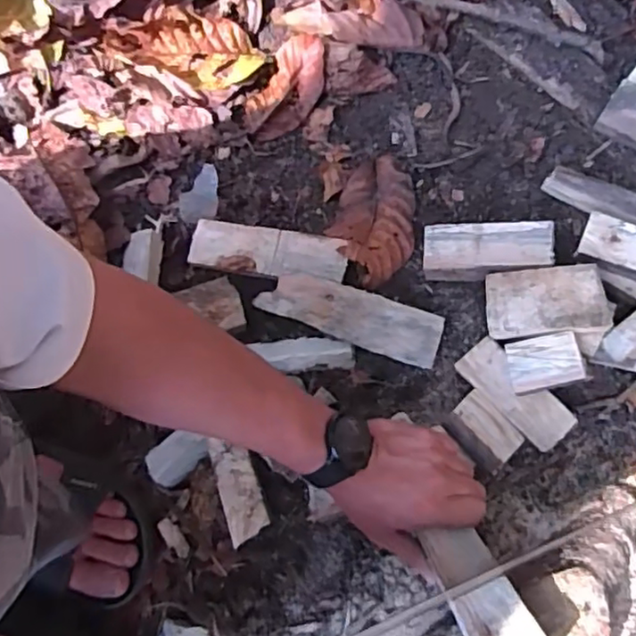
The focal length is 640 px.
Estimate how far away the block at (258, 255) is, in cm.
60.8
